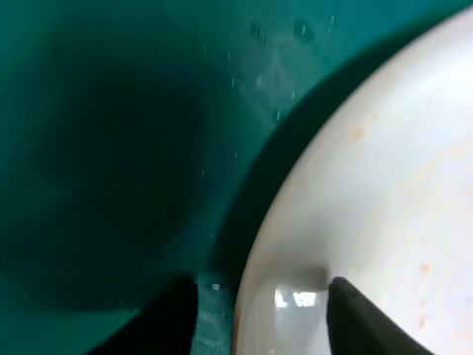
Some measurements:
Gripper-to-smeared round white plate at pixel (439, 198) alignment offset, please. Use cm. Right by 5.7 cm and up by 2.2 cm.
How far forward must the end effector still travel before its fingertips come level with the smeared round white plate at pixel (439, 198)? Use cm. 1.7 cm.
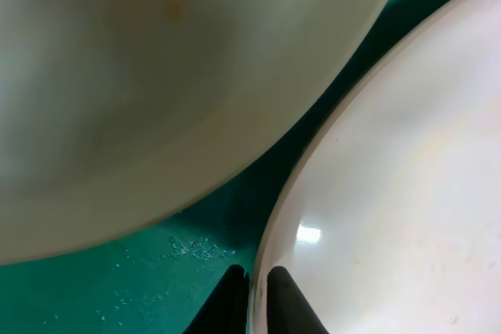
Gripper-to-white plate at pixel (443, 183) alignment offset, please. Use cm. Right by 5.5 cm and up by 2.4 cm.
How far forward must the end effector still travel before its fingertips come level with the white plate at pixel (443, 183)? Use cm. 1.4 cm.
